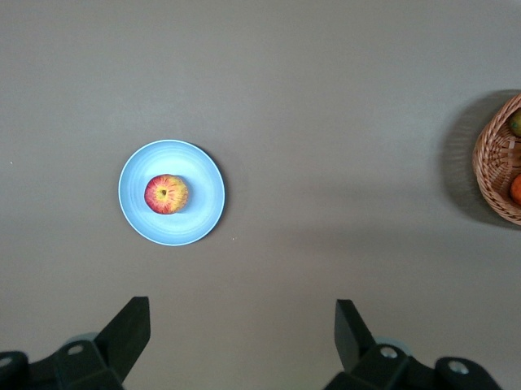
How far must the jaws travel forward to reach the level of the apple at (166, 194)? roughly 0.387 m
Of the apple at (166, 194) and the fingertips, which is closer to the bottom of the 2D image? the fingertips
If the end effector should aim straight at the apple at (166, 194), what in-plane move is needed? left 0.158 m; up 0.035 m
